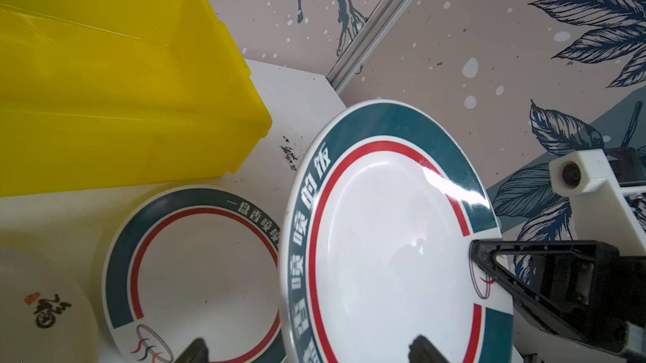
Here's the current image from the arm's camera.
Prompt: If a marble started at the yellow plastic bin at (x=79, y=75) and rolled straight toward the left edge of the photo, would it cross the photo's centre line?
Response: no

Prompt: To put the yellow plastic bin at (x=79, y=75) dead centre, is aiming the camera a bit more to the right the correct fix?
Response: no

